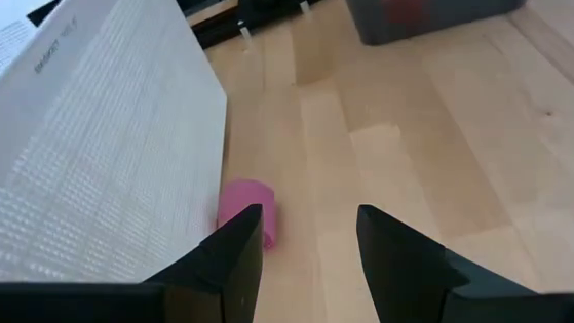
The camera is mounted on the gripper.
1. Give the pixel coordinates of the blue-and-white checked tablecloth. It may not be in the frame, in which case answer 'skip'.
skip
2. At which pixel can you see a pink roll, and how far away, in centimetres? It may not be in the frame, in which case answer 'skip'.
(243,194), 30.2cm
